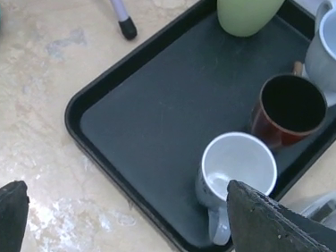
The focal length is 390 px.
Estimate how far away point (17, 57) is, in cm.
49.6
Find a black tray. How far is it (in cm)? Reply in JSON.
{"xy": [150, 92], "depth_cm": 48.0}
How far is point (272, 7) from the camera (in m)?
0.454
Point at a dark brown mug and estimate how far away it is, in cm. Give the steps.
Pixel: (288, 108)
Edges: (260, 91), (312, 133)
Size in pixels = sqrt((312 - 260)**2 + (133 - 91)**2) = 67 px
Actual size ~ 6.7 cm
Depth = focal length * actual size / size in pixels = 390 * 6.7 / 67 = 39.0 cm
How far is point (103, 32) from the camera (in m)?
0.514
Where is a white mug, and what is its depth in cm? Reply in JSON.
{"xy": [231, 169], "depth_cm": 41.3}
